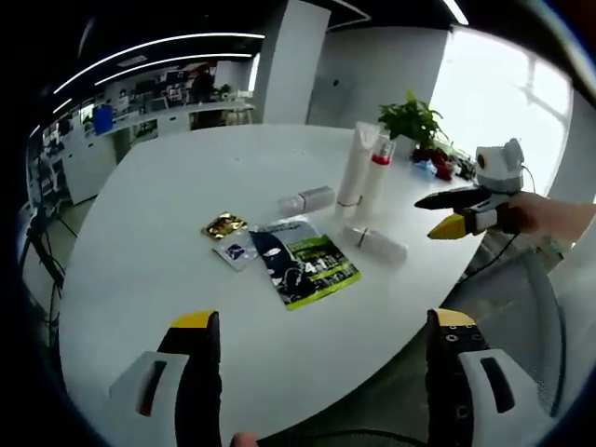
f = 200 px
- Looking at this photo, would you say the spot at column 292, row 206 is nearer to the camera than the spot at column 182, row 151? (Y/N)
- Y
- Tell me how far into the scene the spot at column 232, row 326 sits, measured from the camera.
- Roughly 188 millimeters from the viewpoint.
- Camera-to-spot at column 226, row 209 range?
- The depth is 346 millimeters.
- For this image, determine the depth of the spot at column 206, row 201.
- Somewhere near 354 millimeters.
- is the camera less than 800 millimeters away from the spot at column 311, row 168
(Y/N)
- Y
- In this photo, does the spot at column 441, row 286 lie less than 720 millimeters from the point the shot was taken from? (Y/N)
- Y
